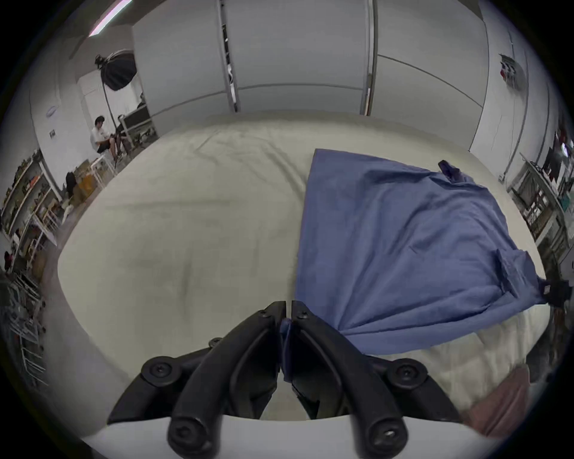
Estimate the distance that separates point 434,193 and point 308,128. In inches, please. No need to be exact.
17

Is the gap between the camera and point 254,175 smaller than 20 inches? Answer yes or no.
yes

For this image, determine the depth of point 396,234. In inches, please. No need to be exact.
9

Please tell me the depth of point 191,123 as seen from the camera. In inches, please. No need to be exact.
30

